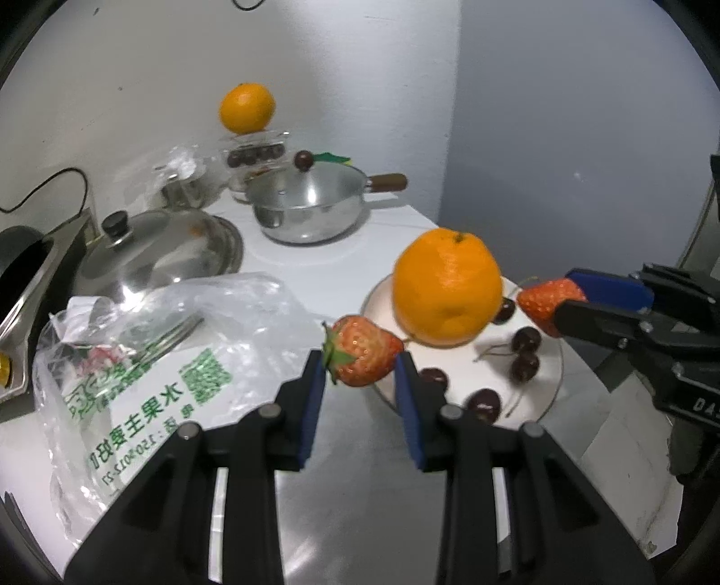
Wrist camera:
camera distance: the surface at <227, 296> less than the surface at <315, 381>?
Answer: No
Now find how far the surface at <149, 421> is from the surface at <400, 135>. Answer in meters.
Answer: 0.776 m
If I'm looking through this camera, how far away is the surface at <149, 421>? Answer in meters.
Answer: 0.173 m
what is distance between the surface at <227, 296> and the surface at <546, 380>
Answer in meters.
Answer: 0.265 m
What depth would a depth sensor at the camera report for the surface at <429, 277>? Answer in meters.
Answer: 0.191 m
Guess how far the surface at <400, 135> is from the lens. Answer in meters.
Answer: 0.651 m
